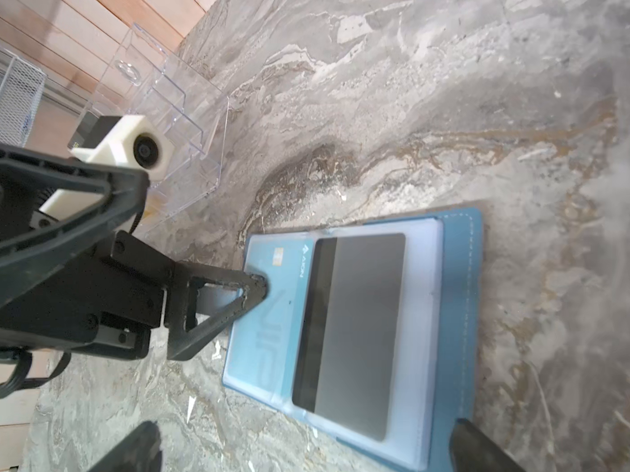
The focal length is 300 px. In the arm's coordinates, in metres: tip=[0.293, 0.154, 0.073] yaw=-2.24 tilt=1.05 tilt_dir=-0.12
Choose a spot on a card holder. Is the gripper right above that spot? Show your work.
Card holder: at (460, 299)
Spot straight below the gripper: (376, 422)
Gap right in the picture ≈ 0.041 m
Gap up in the picture ≈ 0.044 m
Picture right, in the arm's axes = (cos(yaw), sin(yaw)) = (cos(-2.24), sin(-2.24)) = (-0.620, -0.784)
Picture up, in the arm's axes = (-sin(yaw), cos(yaw)) = (0.784, -0.620)
Move = gap right × picture right + gap up × picture up = 0.041 × (-0.620, -0.784) + 0.044 × (0.784, -0.620) = (0.009, -0.059) m
New position = tip + move = (0.293, 0.154) + (0.009, -0.059) = (0.302, 0.095) m
Length of the move = √(0.009² + (-0.059)²) = 0.060 m
Lined up (within 0.02 m)? 0.060 ≥ 0.02, so no
